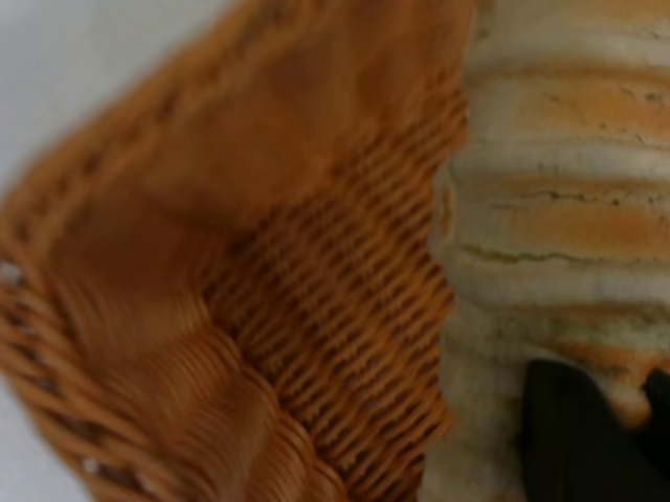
1. Tell me how far into the scene the surface at (x=39, y=77) sits, measured from the camera. Report lengths in cm.
21.0
2. Tell me how far into the scene the surface at (x=4, y=129) sits, measured from the camera. Report lengths in cm.
20.6
3. What depth would a depth sensor at the camera report for the surface at (x=5, y=438) (cm)?
19.1
4. For this image, is the surface at (x=3, y=107) less than 40 cm away from the camera? Yes or no?
yes
